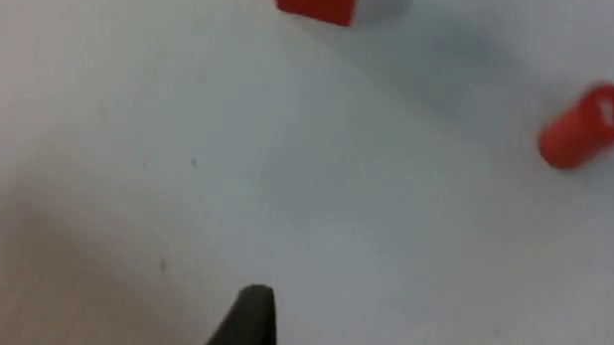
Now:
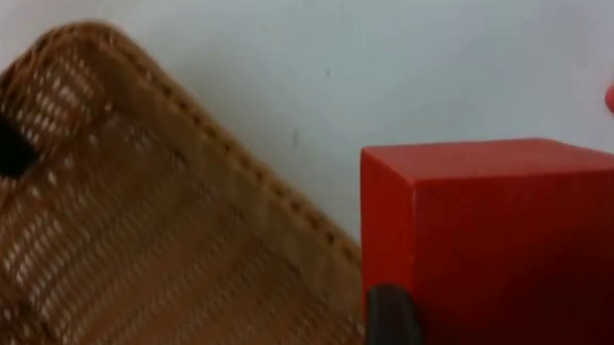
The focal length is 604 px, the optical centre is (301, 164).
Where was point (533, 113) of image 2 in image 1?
[443, 179]
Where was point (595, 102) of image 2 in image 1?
[516, 153]
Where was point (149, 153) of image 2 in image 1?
out of view
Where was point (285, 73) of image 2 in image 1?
[135, 172]
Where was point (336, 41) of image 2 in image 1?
[193, 121]
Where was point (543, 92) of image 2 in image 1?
[453, 150]
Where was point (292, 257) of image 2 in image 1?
out of view
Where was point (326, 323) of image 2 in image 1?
out of view
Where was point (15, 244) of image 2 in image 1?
out of view
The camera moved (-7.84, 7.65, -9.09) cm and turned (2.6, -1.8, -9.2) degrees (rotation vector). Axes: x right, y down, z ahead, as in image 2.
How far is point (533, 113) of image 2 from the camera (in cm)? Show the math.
In image 1: (443, 179)
Lens distortion: small
With the camera's turn undone = (443, 179) rotated by (-2.6, 1.8, 9.2) degrees = (457, 231)
Parallax in y = 231 - 113 = 118 px
Pixels from centre = 231 - 164 = 67 px
Depth = (focal length × move down - pixels from centre × move ahead) / parallax = (604 × 7.65 - 67 × (-9.09)) / 118 = (4620.6 - (-609.03)) / 118 = 5229.63 / 118 = 44.3 cm
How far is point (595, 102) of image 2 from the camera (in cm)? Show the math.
In image 1: (516, 153)
Lens distortion: small
With the camera's turn undone = (516, 153) rotated by (-2.6, 1.8, 9.2) degrees = (535, 217)
Parallax in y = 217 - 102 = 115 px
Pixels from centre = 217 - 164 = 53 px
Depth = (focal length × move down - pixels from centre × move ahead) / parallax = (604 × 7.65 - 53 × (-9.09)) / 115 = (4620.6 - (-481.77)) / 115 = 5102.37 / 115 = 44.4 cm
